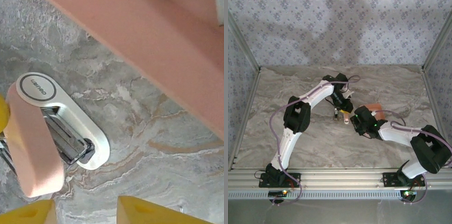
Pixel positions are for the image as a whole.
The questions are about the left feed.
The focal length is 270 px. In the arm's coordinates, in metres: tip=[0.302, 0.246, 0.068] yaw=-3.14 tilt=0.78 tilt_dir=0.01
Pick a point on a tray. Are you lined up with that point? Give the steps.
Tray: at (172, 34)
Going straight down, the gripper lands at: (162, 150)
Offset right in the image ≈ 0.009 m
Offset up in the image ≈ 0.057 m
Image right, in the arm's axes = (cos(yaw), sin(yaw)) = (cos(-3.14), sin(-3.14)) = (-1.000, -0.002)
Image up, in the arm's axes = (-sin(yaw), cos(yaw)) = (0.002, -1.000)
Move = offset right × image right + offset up × image up = 0.009 × (-1.000, -0.002) + 0.057 × (0.002, -1.000) = (-0.009, -0.057) m
Target = tip + move = (0.302, 0.246) + (-0.009, -0.057) = (0.293, 0.189) m
Distance to move = √((-0.009)² + (-0.057)²) = 0.058 m
Lined up (within 0.02 m)? 0.058 ≥ 0.02, so no
